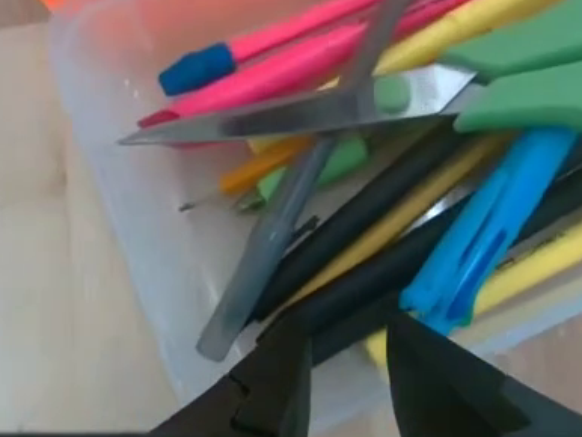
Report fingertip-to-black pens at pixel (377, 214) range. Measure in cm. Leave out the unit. 4.1
